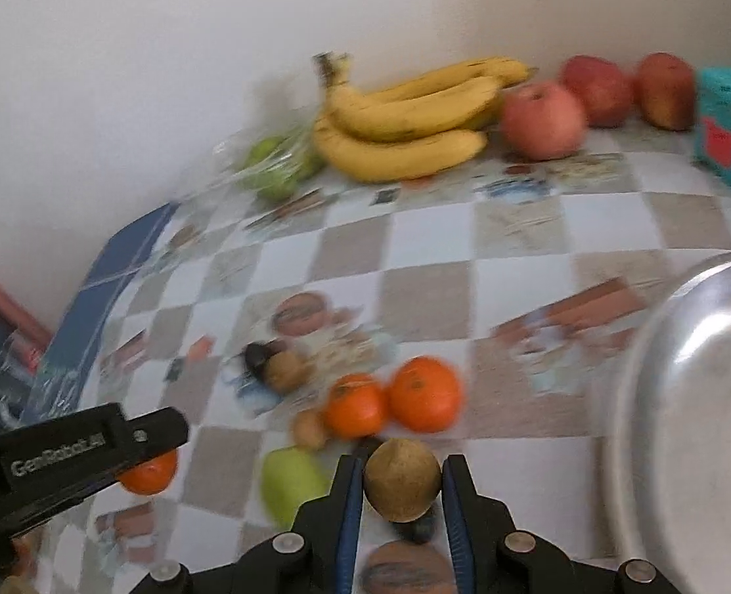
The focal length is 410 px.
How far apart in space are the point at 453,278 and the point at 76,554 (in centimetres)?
41.9

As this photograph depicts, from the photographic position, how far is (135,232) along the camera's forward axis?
63.1 centimetres

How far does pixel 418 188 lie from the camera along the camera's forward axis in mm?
340

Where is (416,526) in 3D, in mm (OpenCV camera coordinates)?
(22, 103, 160)

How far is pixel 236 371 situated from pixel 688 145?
1.440 feet

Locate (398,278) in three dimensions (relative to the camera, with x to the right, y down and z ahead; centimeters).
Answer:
(2.3, -1.3, 28.2)

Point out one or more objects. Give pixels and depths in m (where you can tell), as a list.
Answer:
- steel bowl (695,373): 0.156 m
- dark fruit (416,528)
- green mango (291,484): 0.180 m
- small brown fruit (403,487): 0.109 m

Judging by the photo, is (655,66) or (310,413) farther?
(655,66)

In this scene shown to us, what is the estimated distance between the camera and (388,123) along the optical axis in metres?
0.331

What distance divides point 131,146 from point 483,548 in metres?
0.703

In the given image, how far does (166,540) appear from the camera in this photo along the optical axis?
22.5cm

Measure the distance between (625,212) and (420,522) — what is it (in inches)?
9.55

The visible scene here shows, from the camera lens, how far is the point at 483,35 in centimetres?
35.2

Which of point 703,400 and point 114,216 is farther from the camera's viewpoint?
point 114,216

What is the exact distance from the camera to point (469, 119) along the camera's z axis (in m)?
0.324

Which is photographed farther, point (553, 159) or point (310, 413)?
point (553, 159)

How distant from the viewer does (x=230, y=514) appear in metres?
0.220

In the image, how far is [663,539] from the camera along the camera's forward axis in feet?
0.382
